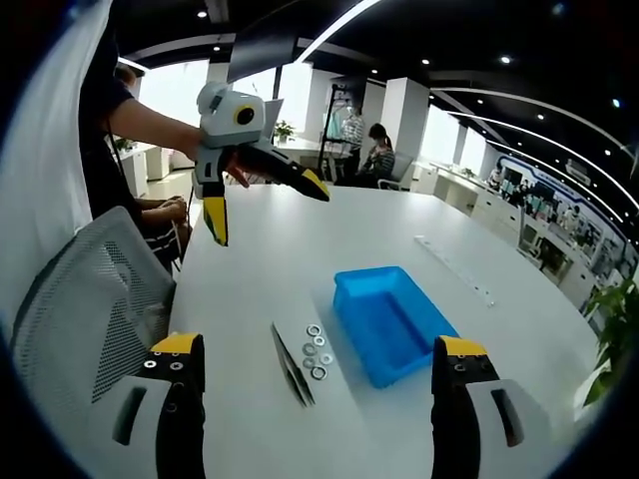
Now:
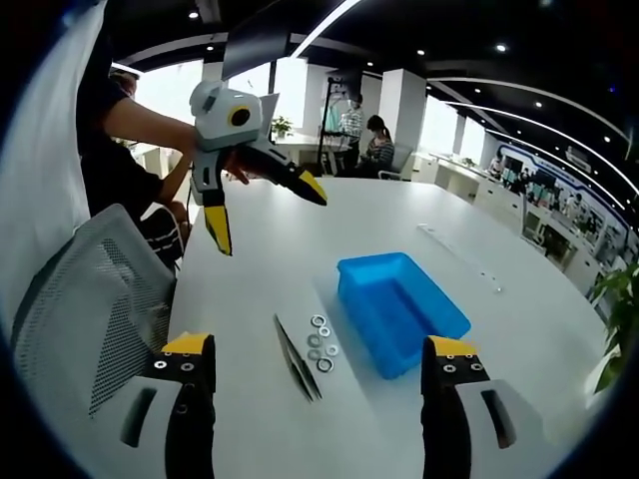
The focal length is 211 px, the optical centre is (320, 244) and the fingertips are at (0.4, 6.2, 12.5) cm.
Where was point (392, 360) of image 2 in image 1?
[384, 370]
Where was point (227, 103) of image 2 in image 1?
[233, 102]
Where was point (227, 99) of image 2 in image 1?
[233, 99]
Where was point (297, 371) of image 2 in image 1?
[293, 378]
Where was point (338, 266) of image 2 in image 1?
[335, 278]
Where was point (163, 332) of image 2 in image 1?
[161, 336]
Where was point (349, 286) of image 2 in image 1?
[345, 298]
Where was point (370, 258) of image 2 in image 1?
[367, 271]
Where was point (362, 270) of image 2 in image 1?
[358, 283]
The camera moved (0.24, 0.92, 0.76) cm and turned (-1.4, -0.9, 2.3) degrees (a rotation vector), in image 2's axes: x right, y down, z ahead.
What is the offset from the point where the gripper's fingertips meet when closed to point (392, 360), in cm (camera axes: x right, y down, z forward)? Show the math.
In image 1: (384, 370)
Lens distortion: too large to triangulate
Depth: about 17.6 cm
Right of the camera: about 7.1 cm
Down from the camera: about 11.5 cm
From the fingertips = (right, down, depth) - fingertips = (7.1, 11.5, 17.6) - (0.4, 6.2, 12.5) = (6.7, 5.3, 5.1) cm
Between the fingers? no
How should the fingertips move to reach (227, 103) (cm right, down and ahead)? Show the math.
In image 1: (233, 102)
Lens distortion: too large to triangulate
Depth: about 17.1 cm
Right of the camera: about -9.9 cm
Down from the camera: about -14.9 cm
From the fingertips = (right, down, depth) - fingertips = (-9.9, -14.9, 17.1) - (0.4, 6.2, 12.5) = (-10.3, -21.1, 4.6) cm
Between the fingers? no
